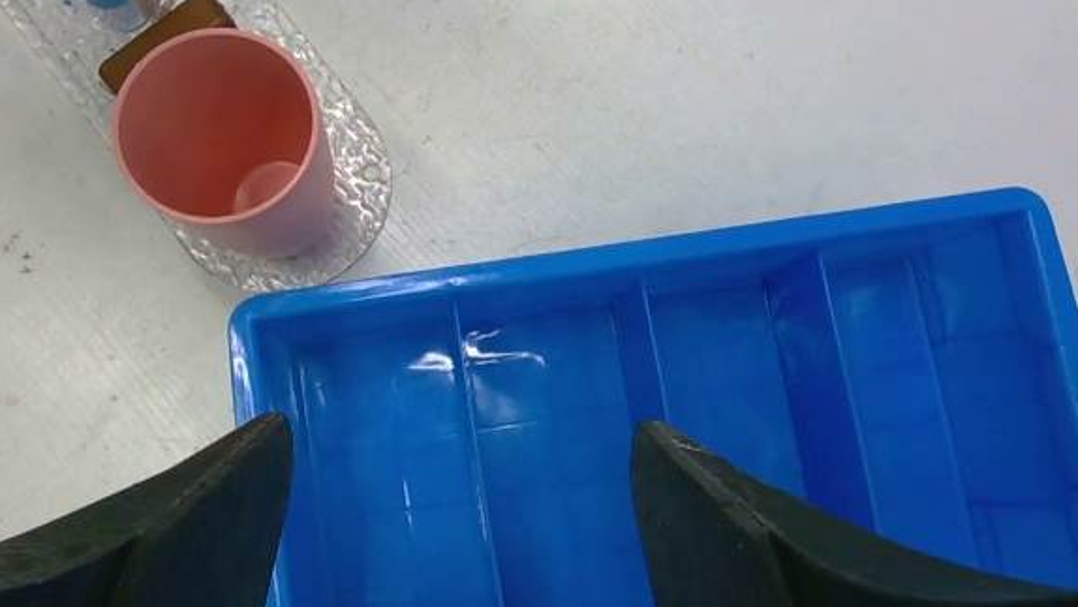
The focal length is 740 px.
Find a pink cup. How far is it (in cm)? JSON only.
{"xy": [220, 140], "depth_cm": 34.2}
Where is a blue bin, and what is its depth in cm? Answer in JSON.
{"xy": [876, 359], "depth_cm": 38.3}
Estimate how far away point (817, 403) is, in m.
0.350
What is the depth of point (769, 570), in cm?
8.3
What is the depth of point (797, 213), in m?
0.395
